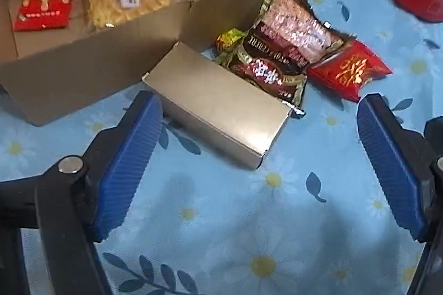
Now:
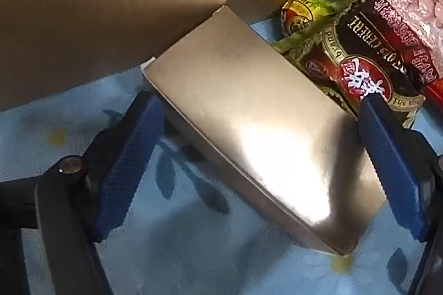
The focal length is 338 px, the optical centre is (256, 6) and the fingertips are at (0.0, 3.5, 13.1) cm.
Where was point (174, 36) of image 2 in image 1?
[155, 61]
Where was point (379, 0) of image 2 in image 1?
[263, 26]
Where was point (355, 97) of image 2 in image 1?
[261, 82]
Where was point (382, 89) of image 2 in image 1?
[277, 74]
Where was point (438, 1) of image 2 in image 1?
[300, 20]
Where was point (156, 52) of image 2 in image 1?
[147, 74]
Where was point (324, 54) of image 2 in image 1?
[239, 60]
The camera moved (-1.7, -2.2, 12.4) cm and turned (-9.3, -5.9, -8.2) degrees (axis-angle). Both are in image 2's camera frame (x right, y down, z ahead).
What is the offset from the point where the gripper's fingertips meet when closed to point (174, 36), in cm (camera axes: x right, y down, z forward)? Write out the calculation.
Match in image 1: (155, 61)
Lens distortion: small
With the camera's turn undone = (155, 61) rotated by (9.3, 5.9, 8.2) degrees = (190, -7)
Disparity in y = -7 − 36 = -43 px
Pixels from centre = -7 − 6 = -13 px
Depth = (focal length × move down − pixels from centre × move ahead) ÷ disparity = (338 × (-2.2) − (-13) × 12.4) ÷ (-43) = (-743.6 − (-161.2)) ÷ (-43) = -582.4 ÷ (-43) = 13.5 cm
Right of the camera = (x − centre x) × depth ÷ focal length = (174 − 256) × 13.5 ÷ 338 = -3.3 cm
Down from the camera = (y − centre y) × depth ÷ focal length = (36 − 6) × 13.5 ÷ 338 = 1.2 cm
Offset = (right, down, depth) − fingertips = (-3.3, 1.2, 13.5) − (0.0, 3.5, 13.1) = (-3.3, -2.3, 0.4) cm
Is that point where the fingertips would close? no
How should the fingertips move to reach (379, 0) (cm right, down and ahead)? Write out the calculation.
Match in image 1: (263, 26)
Lens distortion: small
With the camera's turn undone = (263, 26) rotated by (9.3, 5.9, 8.2) degrees = (299, -26)
Disparity in x = 299 − 379 = -80 px
Pixels from centre = 299 − 256 = 43 px
Depth = (focal length × move right − pixels from centre × move ahead) ÷ disparity = (338 × (-1.7) − 43 × 12.4) ÷ (-80) = (-574.6 − 533.2) ÷ (-80) = -1107.8 ÷ (-80) = 13.8 cm
Right of the camera ≈ 5.3 cm
Down from the camera ≈ -0.2 cm
Offset = (right, down, depth) − fingertips = (5.3, -0.2, 13.8) − (0.0, 3.5, 13.1) = (5.3, -3.7, 0.7) cm
Is that point where the fingertips would close? no
